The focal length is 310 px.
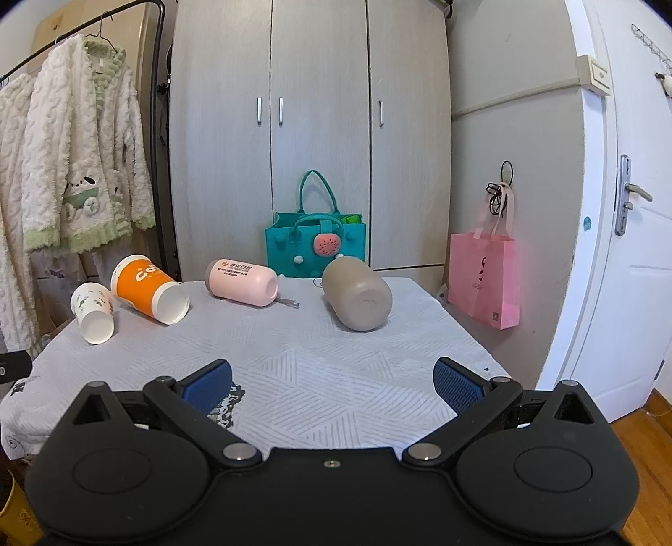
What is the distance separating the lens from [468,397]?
9.6 cm

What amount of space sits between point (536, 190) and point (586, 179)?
185mm

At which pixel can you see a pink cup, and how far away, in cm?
(242, 282), 45.1 cm

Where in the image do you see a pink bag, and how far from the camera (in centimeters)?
(482, 282), 91.7 centimeters

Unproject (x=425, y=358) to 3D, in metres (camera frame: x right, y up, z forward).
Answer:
(0.107, -0.077, 0.345)

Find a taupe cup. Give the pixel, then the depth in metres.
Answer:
[356, 296], 0.382 metres

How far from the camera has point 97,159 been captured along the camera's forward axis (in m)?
0.60

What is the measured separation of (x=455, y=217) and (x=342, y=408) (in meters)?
1.14

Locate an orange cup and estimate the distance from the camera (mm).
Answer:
(149,292), 385 mm

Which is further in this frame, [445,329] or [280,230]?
[280,230]

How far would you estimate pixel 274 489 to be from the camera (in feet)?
0.15

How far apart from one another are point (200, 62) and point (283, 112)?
36.5cm

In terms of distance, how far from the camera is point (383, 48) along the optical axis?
0.90 m

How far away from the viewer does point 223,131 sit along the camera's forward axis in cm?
90.9

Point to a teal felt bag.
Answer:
(315, 248)

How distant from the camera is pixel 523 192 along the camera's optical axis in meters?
0.77

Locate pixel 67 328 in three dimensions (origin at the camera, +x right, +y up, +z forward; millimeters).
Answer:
(-426, -58, 363)

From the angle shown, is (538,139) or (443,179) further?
(443,179)

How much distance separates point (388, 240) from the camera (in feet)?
3.94

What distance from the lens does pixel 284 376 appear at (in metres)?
0.31

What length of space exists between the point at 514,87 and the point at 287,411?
105.1 cm

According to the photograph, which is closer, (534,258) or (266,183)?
(534,258)
